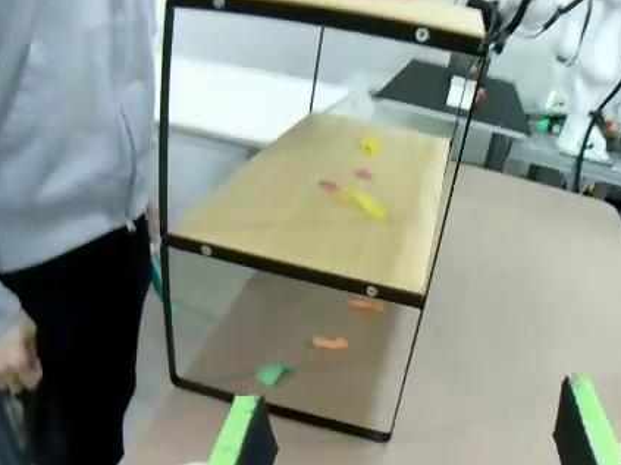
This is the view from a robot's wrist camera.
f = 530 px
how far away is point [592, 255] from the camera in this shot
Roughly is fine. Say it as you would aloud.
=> Eighty centimetres
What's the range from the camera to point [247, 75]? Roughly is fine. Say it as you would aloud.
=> One hundred fifty-seven centimetres
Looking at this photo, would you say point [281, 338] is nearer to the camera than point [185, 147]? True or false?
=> True
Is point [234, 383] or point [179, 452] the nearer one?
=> Point [179, 452]
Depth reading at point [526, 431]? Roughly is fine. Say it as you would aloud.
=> Forty-six centimetres
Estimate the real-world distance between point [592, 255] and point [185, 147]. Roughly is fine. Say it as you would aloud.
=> Ninety-seven centimetres
